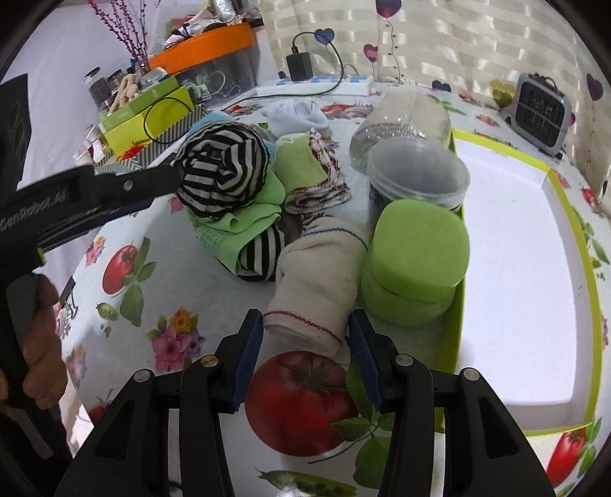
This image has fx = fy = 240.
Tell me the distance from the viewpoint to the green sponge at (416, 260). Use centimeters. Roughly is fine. About 9 cm
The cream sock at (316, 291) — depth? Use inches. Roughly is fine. About 4 in
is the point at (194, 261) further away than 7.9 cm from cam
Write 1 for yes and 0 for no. 1
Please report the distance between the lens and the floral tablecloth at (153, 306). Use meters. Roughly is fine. About 0.17 m
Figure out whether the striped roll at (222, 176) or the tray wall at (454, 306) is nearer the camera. The tray wall
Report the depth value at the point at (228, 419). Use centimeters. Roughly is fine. About 12 cm
